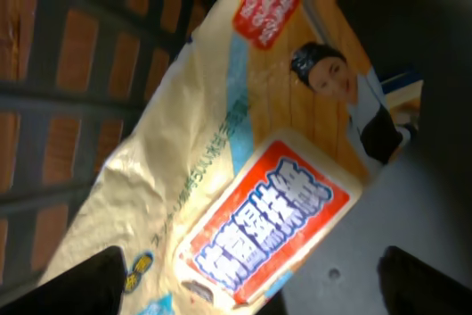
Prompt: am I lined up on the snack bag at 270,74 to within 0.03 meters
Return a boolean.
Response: False

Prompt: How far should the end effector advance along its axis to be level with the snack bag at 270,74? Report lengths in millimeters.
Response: 49 millimeters.

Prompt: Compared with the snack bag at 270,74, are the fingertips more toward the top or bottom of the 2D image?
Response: Bottom.

